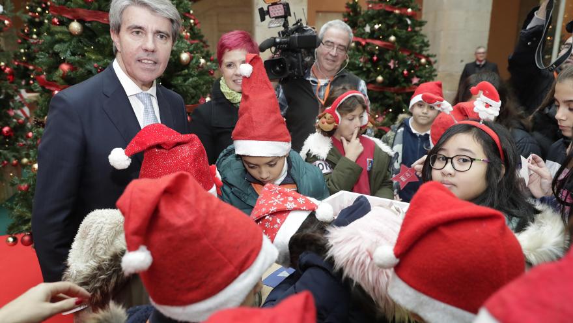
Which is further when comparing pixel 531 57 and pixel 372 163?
pixel 531 57

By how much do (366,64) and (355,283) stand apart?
4.06m

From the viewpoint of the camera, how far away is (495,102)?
1.69 metres

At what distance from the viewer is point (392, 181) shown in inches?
87.5

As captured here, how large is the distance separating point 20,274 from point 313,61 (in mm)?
2939

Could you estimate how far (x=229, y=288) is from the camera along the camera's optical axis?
0.84 metres

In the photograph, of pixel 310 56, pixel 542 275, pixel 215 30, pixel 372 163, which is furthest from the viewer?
pixel 215 30

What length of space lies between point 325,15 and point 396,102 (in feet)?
15.8

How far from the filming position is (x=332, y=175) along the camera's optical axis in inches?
83.4

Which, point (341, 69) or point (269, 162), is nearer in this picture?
point (269, 162)

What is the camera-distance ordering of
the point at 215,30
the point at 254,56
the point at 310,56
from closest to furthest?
the point at 254,56
the point at 310,56
the point at 215,30

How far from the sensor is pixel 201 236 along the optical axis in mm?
792

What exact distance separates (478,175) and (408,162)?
4.09ft

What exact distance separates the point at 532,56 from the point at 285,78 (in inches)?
79.2

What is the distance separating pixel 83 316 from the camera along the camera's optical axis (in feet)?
3.71

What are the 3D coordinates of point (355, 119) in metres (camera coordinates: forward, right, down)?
(2.27, 0.43, -0.26)

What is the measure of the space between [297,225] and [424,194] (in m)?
0.47

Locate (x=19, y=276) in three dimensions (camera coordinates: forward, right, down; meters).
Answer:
(2.95, -2.17, 0.93)

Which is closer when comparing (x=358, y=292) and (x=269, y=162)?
(x=358, y=292)

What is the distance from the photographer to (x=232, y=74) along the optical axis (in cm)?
238

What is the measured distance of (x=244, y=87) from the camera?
68.6 inches

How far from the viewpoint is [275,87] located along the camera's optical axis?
11.0 ft

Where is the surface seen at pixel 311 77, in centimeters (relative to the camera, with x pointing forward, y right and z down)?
(291, 20, -67)
